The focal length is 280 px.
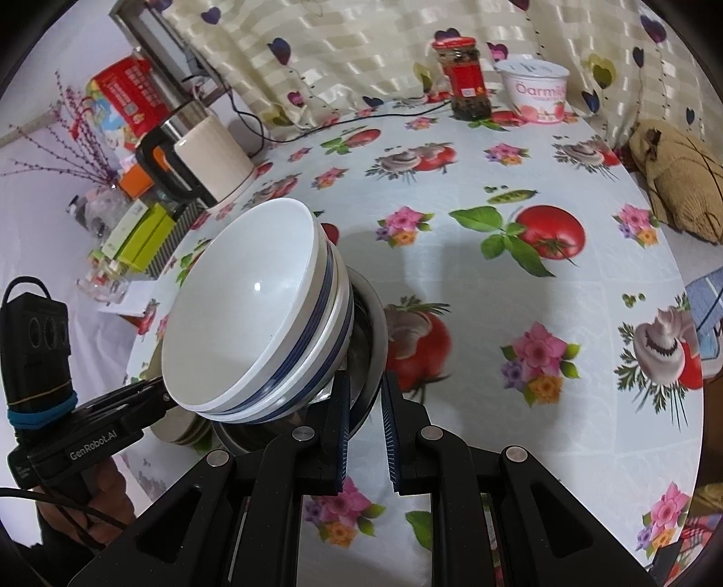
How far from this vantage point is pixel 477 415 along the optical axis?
0.156 metres

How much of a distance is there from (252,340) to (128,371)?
43.9 centimetres

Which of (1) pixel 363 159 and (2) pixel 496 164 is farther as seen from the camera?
(1) pixel 363 159

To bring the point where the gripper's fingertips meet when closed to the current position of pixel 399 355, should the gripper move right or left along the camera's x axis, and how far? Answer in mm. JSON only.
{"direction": "right", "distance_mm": 27}

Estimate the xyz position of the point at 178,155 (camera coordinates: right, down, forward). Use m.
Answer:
(-0.340, -0.284, 0.379)

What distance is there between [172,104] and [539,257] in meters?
0.842

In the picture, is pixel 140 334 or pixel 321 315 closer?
pixel 321 315

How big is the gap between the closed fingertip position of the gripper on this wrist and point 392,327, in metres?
0.089

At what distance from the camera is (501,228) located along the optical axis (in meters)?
0.216

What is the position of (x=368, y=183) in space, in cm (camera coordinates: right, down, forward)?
(1.1, -15.6, 32.6)

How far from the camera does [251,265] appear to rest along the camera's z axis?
153mm

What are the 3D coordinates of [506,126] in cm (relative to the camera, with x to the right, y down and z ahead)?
(20.9, -25.9, 29.5)

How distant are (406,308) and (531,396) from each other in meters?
0.115

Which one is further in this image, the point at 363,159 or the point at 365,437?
the point at 363,159

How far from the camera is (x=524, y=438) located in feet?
0.445

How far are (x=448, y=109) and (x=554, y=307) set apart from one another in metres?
0.399

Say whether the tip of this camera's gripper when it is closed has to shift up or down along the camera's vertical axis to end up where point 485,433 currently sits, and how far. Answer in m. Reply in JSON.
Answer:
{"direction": "down", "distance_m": 0.042}

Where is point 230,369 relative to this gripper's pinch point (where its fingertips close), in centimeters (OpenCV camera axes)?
(-7.5, -0.1, 1.5)

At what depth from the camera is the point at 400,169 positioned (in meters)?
0.317

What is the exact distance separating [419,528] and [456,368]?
0.111 metres

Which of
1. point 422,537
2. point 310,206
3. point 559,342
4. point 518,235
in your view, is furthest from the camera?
point 310,206

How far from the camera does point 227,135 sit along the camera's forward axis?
43.4cm

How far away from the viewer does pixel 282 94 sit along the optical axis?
1.555ft

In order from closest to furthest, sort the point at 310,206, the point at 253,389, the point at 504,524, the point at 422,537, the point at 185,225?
the point at 504,524, the point at 253,389, the point at 422,537, the point at 310,206, the point at 185,225

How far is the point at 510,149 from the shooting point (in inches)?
10.47

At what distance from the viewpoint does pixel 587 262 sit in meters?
0.167

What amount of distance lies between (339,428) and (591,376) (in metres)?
0.167
